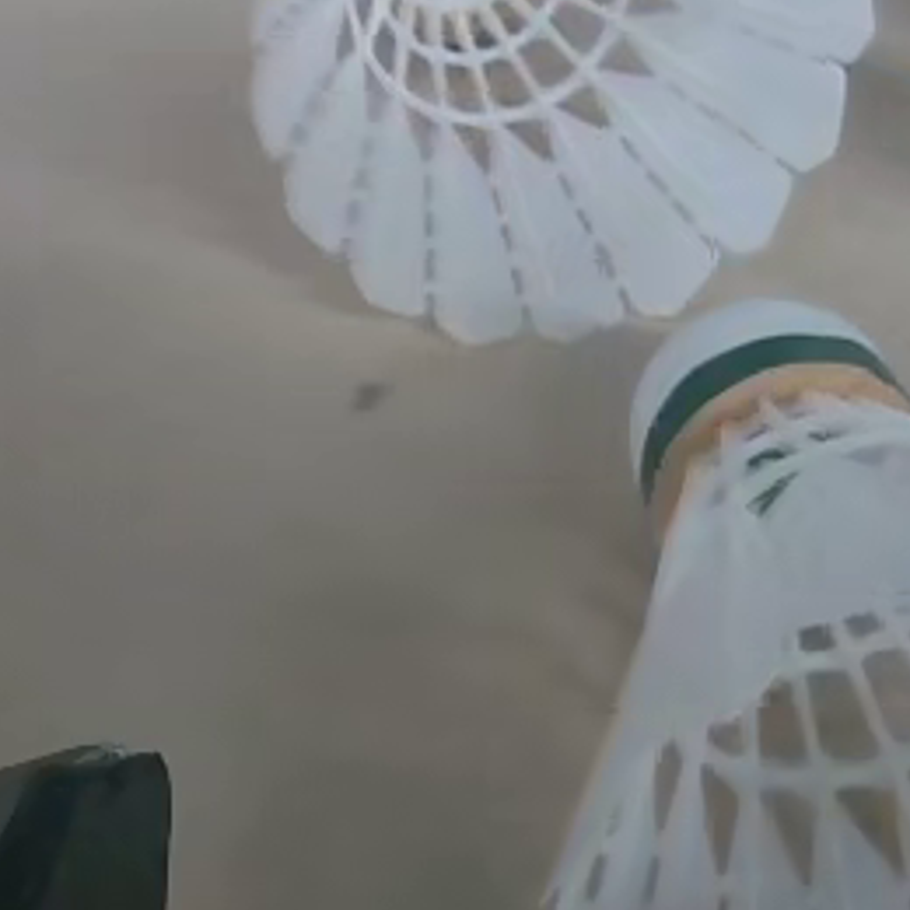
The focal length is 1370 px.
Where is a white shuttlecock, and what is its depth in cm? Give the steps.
Location: (554, 36)
Edges: (257, 77), (841, 77)
Apparent span = 841 - 257 = 584 px
Real span: about 6.7 cm
Distance from the camera = focal length * real span / apparent span = 1370 * 6.7 / 584 = 15.7 cm
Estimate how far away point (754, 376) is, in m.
0.130
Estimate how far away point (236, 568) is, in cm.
13.9
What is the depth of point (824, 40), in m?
0.150
